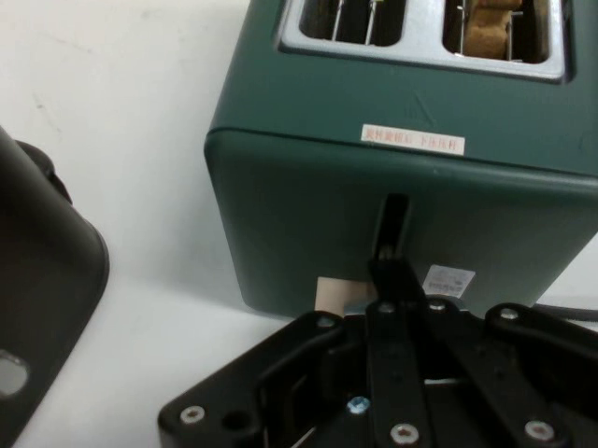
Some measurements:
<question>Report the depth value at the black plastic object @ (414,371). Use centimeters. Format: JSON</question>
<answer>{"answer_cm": 11.3}</answer>
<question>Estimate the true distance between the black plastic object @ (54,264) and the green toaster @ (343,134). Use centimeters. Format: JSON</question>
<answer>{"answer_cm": 16.8}</answer>
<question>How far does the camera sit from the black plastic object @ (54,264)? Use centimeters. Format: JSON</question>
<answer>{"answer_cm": 27.0}</answer>
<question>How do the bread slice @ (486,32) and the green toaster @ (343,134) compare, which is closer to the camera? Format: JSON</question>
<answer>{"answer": "green toaster"}</answer>
